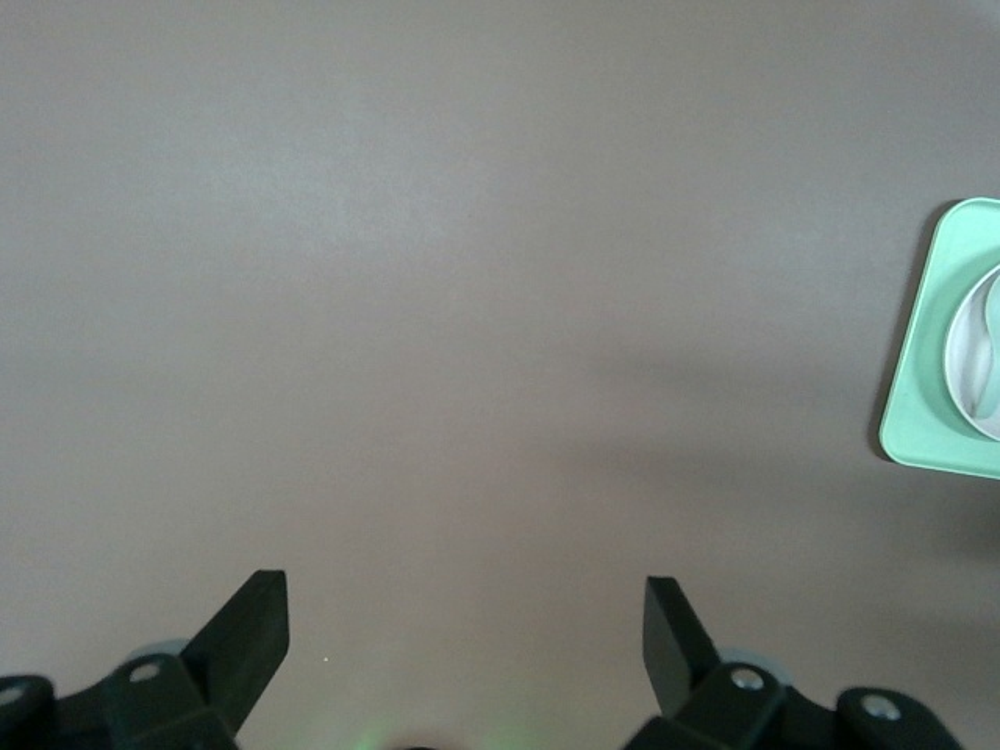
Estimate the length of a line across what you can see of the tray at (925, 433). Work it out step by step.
Real size ≈ 24.9 cm
Opposite edges: (939, 221), (939, 469)
Size in the image = 469 - 221 = 248 px
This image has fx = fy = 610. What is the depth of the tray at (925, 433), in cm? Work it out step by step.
Distance from the camera = focal length * real size / size in the image = 610 * 24.9 / 248 = 61.2 cm
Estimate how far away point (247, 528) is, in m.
0.653
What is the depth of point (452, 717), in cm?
68.7
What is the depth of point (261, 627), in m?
0.137
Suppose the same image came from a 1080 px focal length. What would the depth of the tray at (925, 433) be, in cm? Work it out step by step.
Distance from the camera = focal length * real size / size in the image = 1080 * 24.9 / 248 = 108.4 cm
